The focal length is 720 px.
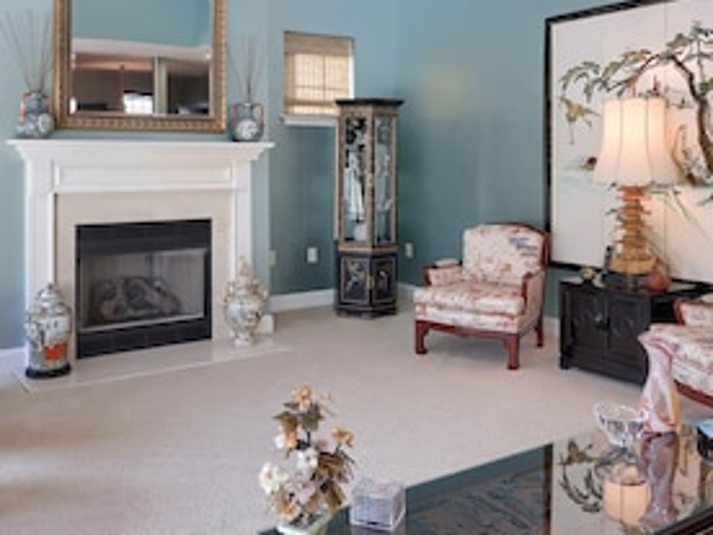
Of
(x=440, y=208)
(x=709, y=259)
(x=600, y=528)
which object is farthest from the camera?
(x=440, y=208)

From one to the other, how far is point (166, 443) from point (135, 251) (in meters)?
2.02

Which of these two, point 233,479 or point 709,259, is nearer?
point 233,479

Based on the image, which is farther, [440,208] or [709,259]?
[440,208]

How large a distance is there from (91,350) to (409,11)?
412 cm

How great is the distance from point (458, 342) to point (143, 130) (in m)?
2.78

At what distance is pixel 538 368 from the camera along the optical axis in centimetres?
485

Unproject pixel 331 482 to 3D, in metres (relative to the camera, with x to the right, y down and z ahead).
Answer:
(-0.06, 0.51, 1.81)

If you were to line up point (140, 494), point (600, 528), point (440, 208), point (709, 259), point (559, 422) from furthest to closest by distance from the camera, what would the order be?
1. point (440, 208)
2. point (709, 259)
3. point (559, 422)
4. point (140, 494)
5. point (600, 528)

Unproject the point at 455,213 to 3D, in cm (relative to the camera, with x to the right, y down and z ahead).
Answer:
(87, -51, 639)

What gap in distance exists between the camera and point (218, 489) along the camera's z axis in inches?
120

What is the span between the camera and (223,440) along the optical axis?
3558mm

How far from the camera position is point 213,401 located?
13.5 feet

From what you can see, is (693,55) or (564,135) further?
(564,135)

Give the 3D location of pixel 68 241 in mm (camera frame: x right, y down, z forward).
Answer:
(-1959, -190, 4805)

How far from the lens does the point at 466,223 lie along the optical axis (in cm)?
630

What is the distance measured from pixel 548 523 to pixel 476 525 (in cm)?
19

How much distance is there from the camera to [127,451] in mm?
3432

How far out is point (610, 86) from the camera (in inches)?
196

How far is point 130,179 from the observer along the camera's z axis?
498cm

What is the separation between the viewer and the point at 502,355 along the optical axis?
16.7 feet

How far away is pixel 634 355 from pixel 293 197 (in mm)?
3216

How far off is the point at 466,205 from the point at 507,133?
0.77 m
